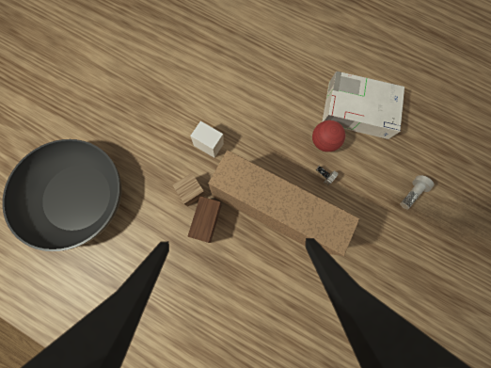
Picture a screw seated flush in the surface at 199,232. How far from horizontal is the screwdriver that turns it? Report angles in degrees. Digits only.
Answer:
90
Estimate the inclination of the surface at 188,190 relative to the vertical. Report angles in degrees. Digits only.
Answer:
90
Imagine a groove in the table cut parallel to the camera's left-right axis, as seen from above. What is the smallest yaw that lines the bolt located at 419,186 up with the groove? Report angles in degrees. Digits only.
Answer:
46
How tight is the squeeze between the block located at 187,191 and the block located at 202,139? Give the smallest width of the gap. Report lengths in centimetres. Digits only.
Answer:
5.0
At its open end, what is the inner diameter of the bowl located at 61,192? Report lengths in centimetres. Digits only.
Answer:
17.3
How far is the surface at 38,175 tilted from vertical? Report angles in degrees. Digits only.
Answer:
47
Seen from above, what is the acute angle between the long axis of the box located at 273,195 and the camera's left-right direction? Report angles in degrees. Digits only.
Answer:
28
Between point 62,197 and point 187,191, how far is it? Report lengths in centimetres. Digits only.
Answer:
22.2
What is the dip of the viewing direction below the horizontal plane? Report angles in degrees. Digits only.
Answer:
78
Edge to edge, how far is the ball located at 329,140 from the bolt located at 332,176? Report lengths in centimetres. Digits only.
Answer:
2.6
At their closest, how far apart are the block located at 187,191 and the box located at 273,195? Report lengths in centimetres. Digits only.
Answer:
1.3
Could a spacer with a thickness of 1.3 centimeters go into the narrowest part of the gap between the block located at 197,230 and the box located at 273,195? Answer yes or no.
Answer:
No.
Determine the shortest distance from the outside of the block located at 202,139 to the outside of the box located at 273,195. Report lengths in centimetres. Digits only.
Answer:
3.3
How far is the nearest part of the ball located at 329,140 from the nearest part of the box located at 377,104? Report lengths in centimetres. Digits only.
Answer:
0.8
